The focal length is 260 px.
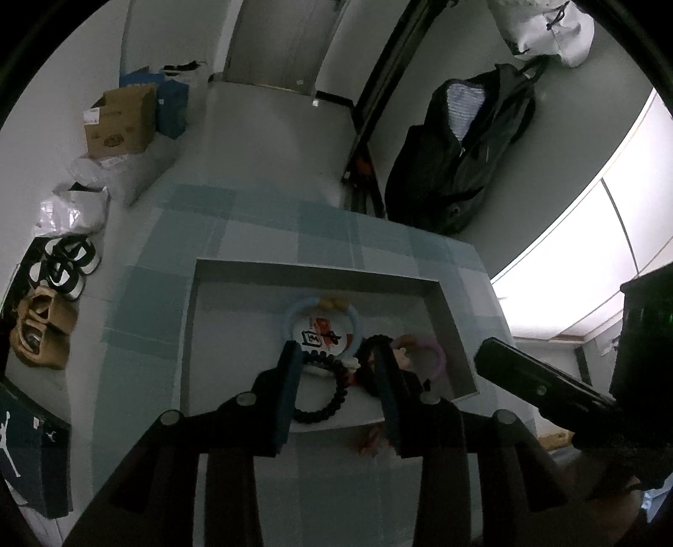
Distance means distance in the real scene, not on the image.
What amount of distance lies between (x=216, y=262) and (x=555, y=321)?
1.016 m

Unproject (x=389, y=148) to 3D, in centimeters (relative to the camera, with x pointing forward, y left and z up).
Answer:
(96.2, -22.7, 58.1)

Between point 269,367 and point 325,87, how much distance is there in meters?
2.458

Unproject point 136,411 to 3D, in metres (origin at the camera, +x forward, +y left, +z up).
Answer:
(0.116, 0.128, -0.080)

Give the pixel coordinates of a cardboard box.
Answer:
(122, 120)

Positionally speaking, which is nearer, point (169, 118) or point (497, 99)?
point (497, 99)

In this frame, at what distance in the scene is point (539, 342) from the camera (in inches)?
33.32

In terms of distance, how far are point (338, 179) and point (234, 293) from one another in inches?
42.83

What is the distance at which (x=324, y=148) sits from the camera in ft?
4.213

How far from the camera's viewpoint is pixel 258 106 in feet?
4.642

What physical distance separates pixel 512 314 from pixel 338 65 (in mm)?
2274

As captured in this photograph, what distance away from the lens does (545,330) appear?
2.396 ft

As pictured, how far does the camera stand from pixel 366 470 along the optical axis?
0.488 ft

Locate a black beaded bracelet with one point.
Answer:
(329, 409)

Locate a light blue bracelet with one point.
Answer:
(356, 320)

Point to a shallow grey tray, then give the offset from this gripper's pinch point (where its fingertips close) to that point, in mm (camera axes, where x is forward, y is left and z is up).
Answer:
(320, 269), offset (30, 9, 45)

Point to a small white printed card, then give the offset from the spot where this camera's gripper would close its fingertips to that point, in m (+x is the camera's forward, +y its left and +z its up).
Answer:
(324, 335), offset (0.059, 0.008, -0.001)

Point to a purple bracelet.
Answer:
(438,351)

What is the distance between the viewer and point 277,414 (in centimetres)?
7.0

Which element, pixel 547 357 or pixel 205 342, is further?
pixel 547 357

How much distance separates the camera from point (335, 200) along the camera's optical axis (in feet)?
3.373

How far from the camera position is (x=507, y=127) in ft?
1.078

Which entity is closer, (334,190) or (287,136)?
(334,190)
